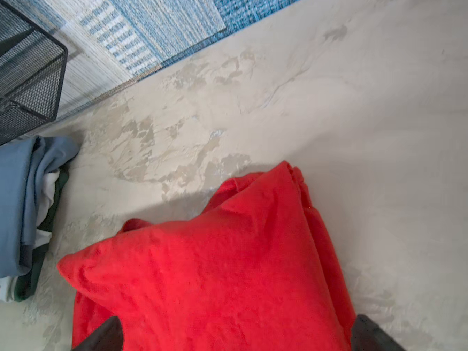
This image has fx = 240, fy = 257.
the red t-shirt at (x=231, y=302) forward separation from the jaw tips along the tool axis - 7.2 cm.
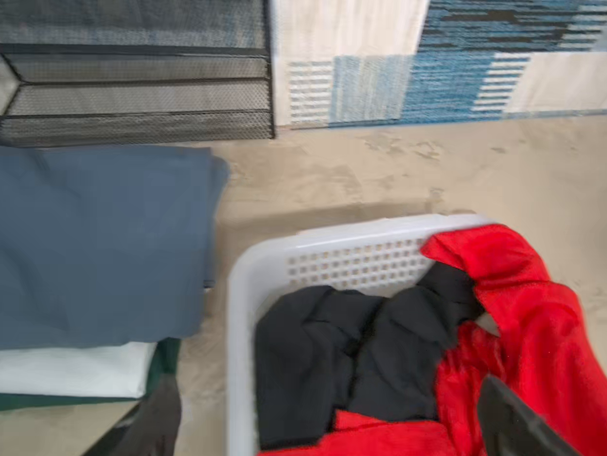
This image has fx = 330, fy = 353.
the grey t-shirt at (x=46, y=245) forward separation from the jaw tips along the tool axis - 20.1 cm.
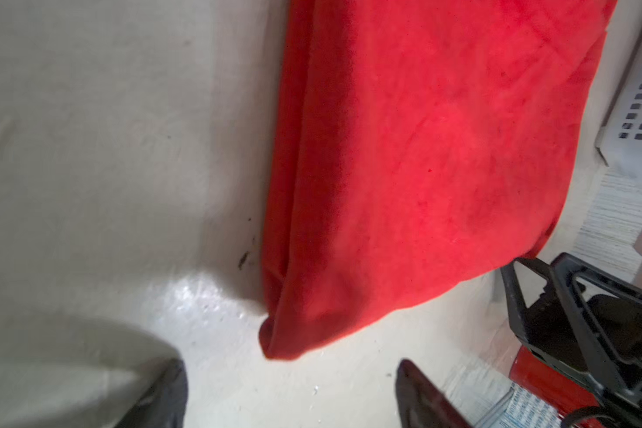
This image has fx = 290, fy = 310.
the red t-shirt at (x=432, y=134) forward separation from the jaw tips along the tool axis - 4.6 cm.
